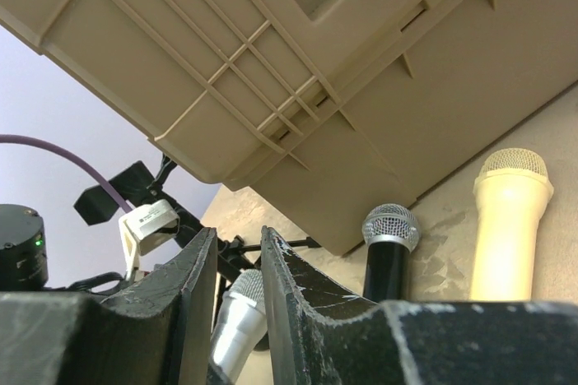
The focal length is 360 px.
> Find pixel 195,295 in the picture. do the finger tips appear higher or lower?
higher
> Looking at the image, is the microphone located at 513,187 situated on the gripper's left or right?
right
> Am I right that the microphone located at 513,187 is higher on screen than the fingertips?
yes
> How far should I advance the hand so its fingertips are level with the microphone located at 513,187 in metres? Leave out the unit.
0.095
